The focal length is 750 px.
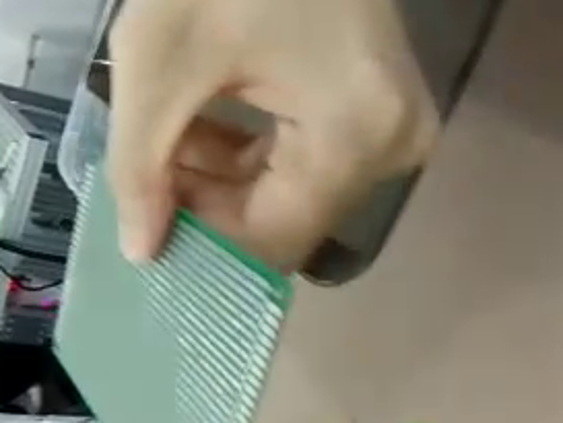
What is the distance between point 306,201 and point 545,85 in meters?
0.372

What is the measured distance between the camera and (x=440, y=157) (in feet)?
1.888

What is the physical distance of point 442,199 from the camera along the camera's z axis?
0.568 meters

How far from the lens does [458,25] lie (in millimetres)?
346

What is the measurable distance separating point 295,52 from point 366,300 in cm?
44.9

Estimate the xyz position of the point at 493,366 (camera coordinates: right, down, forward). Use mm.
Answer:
(152, 107, 500)

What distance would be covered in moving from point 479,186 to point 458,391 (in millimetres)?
150

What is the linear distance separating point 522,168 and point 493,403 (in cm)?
16.6

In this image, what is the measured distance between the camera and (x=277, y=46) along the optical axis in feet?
0.610

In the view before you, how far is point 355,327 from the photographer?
61.8cm

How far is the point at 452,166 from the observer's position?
565 mm

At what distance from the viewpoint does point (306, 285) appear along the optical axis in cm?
68.2

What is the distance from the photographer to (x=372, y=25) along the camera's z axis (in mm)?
187

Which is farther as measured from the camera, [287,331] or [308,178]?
[287,331]

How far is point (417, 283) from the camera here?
57.3cm

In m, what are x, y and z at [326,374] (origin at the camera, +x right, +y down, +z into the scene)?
(0.041, 0.141, 0.633)

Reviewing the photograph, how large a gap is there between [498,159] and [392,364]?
0.179 m

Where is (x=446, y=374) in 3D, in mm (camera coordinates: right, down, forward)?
(124, 119, 532)
